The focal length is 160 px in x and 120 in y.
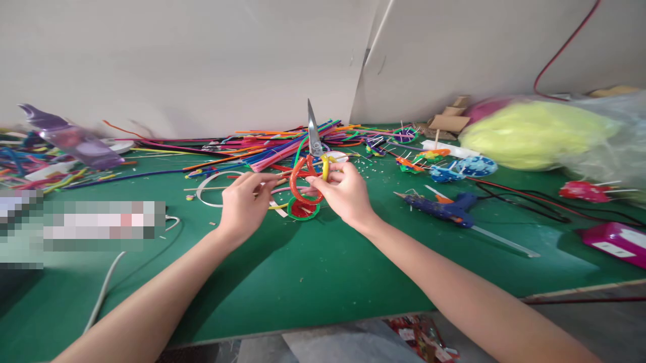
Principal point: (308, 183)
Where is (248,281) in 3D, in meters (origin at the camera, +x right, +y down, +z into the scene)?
(-0.078, 0.170, 0.214)

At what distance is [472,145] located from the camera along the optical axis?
42.4cm

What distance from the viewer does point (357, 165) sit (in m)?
0.42

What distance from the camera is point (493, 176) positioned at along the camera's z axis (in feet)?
1.46

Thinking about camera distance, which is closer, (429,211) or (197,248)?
(197,248)

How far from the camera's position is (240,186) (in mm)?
211

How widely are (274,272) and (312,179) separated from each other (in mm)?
179

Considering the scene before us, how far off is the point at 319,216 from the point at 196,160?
15.43 inches

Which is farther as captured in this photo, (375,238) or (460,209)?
(460,209)

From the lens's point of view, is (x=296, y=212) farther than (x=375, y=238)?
Yes

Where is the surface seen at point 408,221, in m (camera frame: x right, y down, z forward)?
(0.177, 0.089, 0.286)

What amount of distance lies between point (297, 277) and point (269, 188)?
0.540ft

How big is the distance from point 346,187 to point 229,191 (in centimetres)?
15.3

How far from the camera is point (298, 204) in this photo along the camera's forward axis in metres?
0.30

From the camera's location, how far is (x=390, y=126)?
0.68 metres

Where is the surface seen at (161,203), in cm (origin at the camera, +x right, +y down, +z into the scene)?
(-29.0, 5.1, 32.3)

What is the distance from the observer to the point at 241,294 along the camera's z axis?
8.04 inches

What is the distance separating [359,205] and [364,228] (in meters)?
0.04

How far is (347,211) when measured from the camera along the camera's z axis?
20.4 cm

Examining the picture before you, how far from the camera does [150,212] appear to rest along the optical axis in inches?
12.83

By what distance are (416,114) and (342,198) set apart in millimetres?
588
